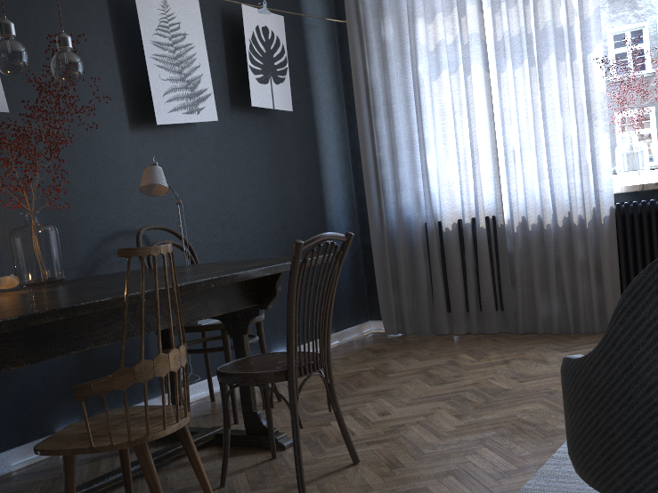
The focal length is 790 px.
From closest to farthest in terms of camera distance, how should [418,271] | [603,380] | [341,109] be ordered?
[603,380] < [418,271] < [341,109]

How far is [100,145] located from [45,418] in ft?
4.15

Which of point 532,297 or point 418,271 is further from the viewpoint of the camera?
point 418,271

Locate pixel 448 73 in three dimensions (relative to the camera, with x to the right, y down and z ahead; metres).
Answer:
(0.75, -1.08, 5.00)

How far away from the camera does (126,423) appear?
1.94 metres

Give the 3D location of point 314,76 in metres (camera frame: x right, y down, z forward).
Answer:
(-0.09, -1.12, 5.29)

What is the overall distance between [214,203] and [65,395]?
138cm

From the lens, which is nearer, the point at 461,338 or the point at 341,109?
the point at 461,338

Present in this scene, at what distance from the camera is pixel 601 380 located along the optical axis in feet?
4.14

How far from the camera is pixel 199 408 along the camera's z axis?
3854 millimetres

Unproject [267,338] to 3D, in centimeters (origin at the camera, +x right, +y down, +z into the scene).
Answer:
(-36, 55, 465)

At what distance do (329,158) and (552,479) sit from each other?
11.0 ft

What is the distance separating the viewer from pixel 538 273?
4.74 metres

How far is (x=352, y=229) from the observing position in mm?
5547

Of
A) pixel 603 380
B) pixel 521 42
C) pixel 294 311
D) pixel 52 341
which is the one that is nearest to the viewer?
pixel 603 380

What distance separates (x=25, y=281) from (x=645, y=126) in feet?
11.8

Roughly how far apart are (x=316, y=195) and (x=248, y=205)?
72cm

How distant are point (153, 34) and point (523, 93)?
2.14 m

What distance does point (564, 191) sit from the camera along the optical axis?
464cm

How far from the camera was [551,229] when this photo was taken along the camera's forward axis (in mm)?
4669

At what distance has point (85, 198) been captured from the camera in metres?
3.61

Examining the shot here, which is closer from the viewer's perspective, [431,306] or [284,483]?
[284,483]

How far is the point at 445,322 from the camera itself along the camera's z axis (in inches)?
202
